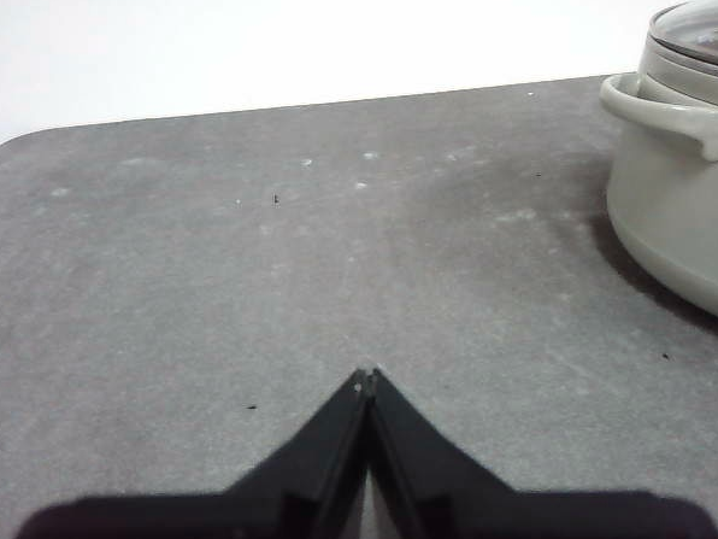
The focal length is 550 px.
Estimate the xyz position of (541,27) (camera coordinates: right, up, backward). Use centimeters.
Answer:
(23.0, 30.6, -69.4)

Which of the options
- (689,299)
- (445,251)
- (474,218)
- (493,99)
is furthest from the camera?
(493,99)

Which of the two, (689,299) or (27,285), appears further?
(27,285)

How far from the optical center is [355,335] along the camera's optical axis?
321 millimetres

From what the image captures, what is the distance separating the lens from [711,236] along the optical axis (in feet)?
0.890

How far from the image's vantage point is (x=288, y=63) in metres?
0.699

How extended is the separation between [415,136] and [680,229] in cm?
34.4

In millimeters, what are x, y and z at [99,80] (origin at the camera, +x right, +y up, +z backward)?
(-324, 236, -695)

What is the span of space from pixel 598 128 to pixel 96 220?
1.622 ft

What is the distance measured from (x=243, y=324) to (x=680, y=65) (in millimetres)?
276

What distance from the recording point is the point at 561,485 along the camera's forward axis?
231 mm

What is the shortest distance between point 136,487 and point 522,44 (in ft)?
2.211

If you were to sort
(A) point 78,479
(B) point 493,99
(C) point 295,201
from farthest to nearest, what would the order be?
(B) point 493,99 → (C) point 295,201 → (A) point 78,479

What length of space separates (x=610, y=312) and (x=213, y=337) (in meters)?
0.237

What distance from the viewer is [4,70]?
679mm

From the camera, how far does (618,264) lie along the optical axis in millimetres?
363

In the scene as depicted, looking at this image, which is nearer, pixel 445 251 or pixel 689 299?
pixel 689 299

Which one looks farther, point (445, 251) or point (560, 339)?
point (445, 251)

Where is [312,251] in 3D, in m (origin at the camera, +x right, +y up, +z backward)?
(-0.034, 0.013, -0.406)

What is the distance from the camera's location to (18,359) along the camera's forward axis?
1.071 feet

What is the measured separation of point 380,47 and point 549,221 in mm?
388

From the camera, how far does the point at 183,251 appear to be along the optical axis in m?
0.420

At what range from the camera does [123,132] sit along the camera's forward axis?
0.678 m
